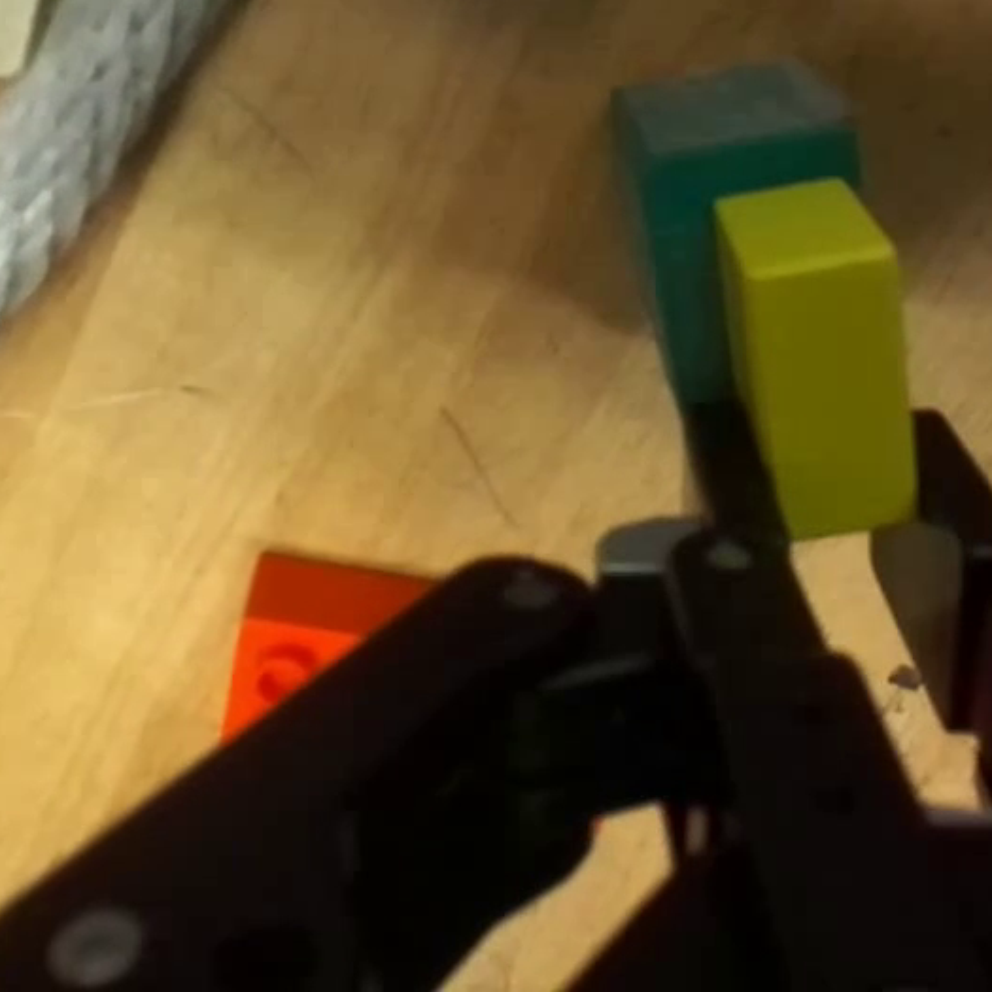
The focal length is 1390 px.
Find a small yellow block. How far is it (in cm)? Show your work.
Location: (813, 267)
Opposite edges: (798, 185), (845, 531)
Span in the image = √((845 - 798)² + (531 - 185)²) = 349 px
Actual span ≈ 4.0 cm
Depth = focal length · actual span / span in the image = 1390 · 4.0 / 349 = 15.9 cm
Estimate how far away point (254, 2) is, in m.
0.193
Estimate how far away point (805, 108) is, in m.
0.170
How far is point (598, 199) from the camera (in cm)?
20.7
